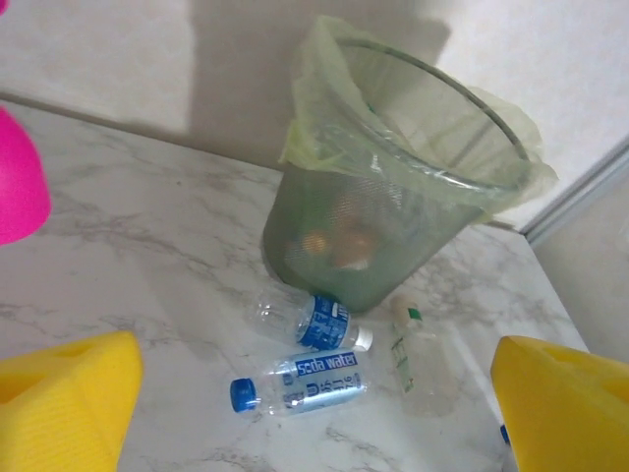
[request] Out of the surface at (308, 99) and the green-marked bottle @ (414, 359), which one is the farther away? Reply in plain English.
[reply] Farther: the green-marked bottle @ (414, 359)
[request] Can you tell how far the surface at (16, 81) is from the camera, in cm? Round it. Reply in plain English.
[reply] Estimated at 57 centimetres.
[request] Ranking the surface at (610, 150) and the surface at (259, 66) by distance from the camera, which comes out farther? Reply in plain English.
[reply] Probably the surface at (610, 150).
